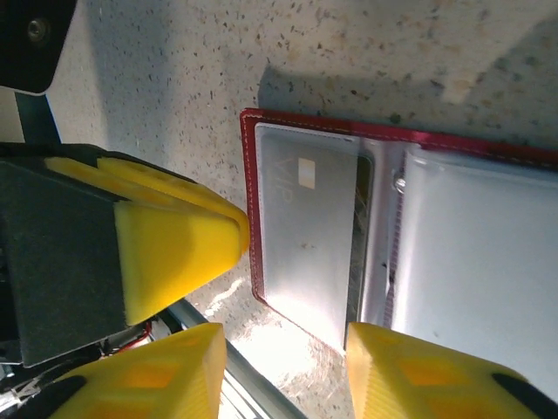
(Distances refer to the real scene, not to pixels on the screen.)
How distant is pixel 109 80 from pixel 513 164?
0.974 ft

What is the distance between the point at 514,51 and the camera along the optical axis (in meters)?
0.077

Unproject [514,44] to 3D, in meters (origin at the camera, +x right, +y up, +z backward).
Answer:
(0.053, 0.038, -0.077)

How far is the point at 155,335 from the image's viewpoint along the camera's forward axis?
41.7 cm

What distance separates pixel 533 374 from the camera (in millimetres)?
89

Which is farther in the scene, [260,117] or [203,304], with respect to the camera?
[203,304]

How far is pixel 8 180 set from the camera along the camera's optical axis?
0.087 m

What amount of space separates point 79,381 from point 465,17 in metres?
0.115

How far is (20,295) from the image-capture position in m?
0.092

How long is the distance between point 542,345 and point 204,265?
0.306ft

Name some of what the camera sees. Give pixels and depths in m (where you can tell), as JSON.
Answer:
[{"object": "chipped credit card", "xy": [305, 244], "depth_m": 0.143}, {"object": "speckled table", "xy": [173, 71], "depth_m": 0.195}, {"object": "open red card holder", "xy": [254, 219]}]

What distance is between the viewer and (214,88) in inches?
6.69

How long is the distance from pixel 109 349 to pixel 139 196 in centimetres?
36.6

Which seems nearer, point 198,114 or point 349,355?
point 349,355

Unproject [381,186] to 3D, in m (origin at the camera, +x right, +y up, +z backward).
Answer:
(0.032, 0.008, -0.106)

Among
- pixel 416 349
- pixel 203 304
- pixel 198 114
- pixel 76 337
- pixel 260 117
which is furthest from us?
pixel 203 304

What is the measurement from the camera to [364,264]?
0.400ft

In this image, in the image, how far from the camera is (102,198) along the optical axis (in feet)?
0.288
